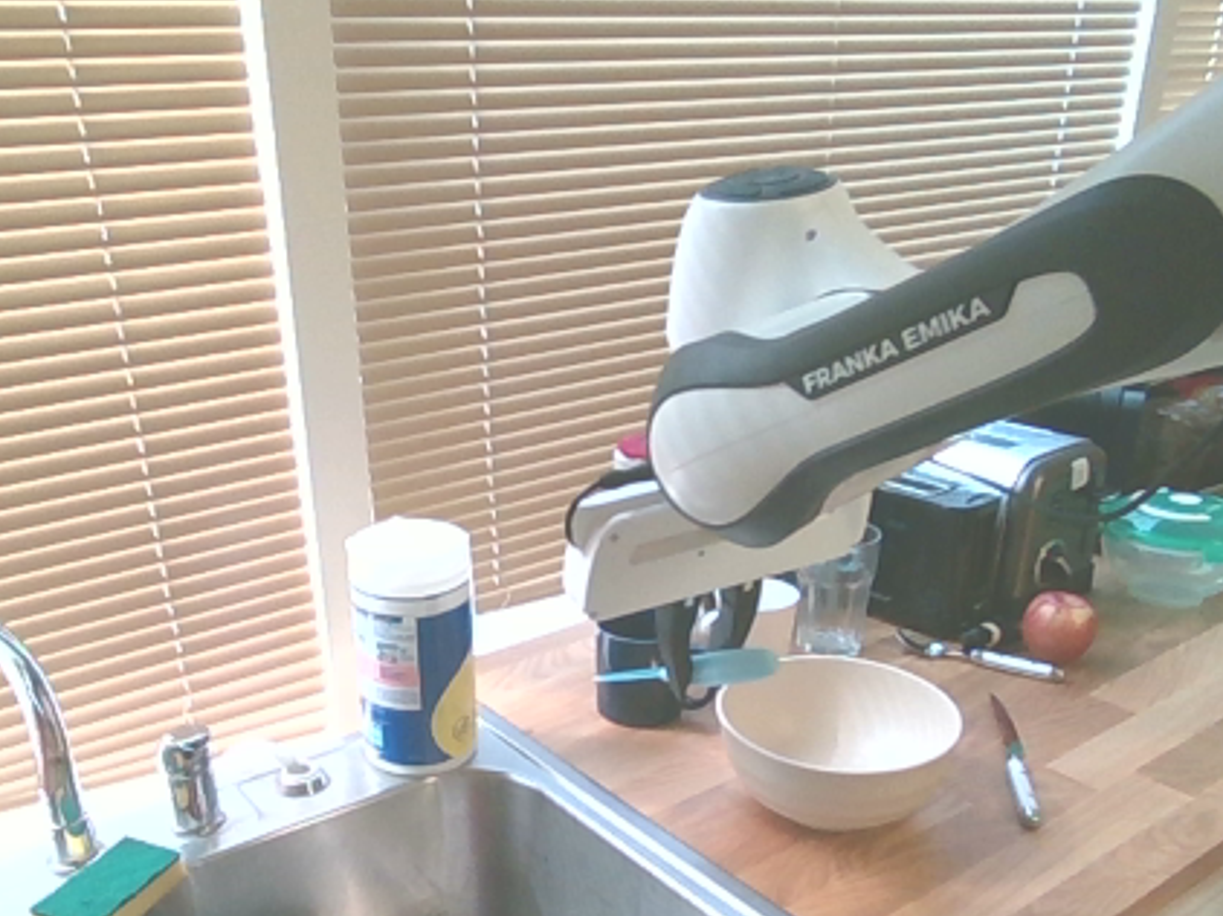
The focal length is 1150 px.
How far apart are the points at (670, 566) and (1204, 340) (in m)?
0.357
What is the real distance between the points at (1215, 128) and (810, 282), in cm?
21.7
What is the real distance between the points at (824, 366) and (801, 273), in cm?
13.0
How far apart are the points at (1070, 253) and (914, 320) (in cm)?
5.9
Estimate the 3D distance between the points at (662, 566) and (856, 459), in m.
0.242
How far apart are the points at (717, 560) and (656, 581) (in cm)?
4.2
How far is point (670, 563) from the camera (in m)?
0.714
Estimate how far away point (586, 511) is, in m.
0.686
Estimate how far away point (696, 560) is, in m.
0.719
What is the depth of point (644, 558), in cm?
70.4
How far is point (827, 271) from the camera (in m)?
0.568
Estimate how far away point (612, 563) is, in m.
0.698
